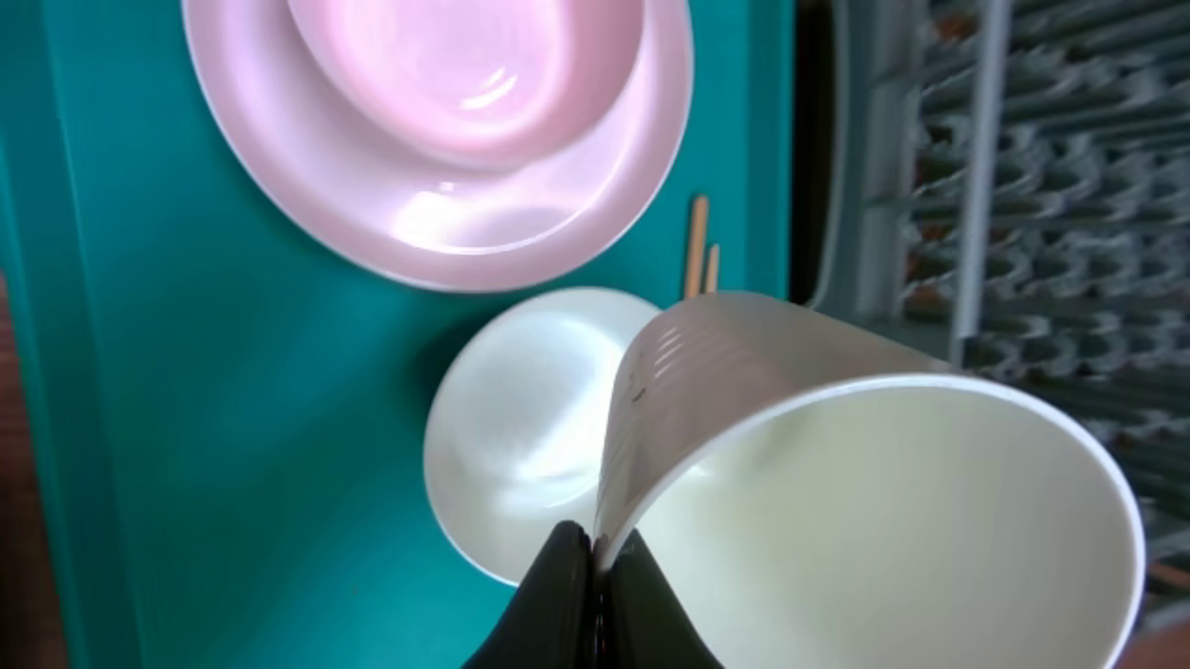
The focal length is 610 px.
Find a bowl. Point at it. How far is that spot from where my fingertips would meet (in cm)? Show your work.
Where the fingertips would meet: at (590, 550), depth ≈ 9.5 cm
Bowl: at (486, 80), depth ≈ 24.1 cm
Forward = object depth − fingertip depth = 24.1 − 9.5 = 14.6 cm
Right of the fingertips ≈ -4.3 cm
Down from the fingertips ≈ -13.6 cm
Straight-line distance = √(forward² + right² + down²) = √(14.6² + (-4.3)² + (-13.6)²) = 20.4 cm
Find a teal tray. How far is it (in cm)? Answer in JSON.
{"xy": [233, 363], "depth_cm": 22.6}
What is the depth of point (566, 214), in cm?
26.0
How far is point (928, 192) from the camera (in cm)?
24.9
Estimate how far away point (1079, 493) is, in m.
0.097
